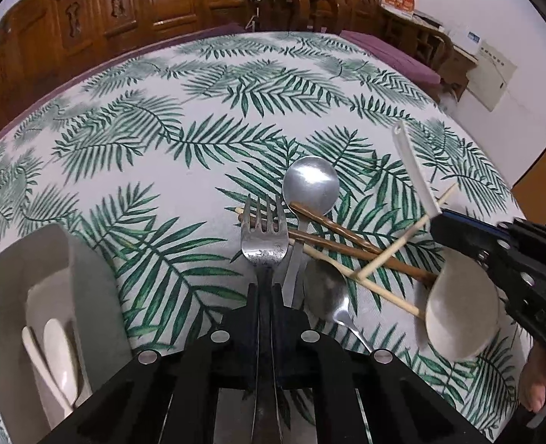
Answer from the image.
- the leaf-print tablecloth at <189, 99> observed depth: 24.6cm
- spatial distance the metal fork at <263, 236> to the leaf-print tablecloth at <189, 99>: 21.7cm
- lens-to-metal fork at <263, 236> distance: 13.3cm
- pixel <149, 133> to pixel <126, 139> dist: 2.6cm
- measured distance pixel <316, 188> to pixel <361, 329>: 10.0cm
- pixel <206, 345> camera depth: 7.2cm
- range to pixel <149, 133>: 21.2cm
